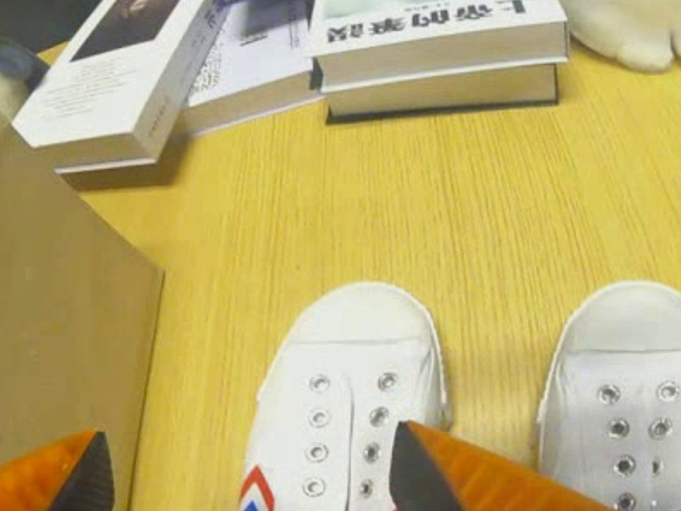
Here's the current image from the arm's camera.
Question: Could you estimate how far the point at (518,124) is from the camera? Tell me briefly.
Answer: Its depth is about 13.9 inches.

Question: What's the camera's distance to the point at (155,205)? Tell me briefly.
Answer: The point at (155,205) sits about 16.6 inches away.

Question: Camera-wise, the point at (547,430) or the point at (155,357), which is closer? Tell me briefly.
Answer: the point at (547,430)

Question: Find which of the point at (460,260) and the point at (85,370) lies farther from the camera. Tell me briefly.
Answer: The point at (460,260) is farther.

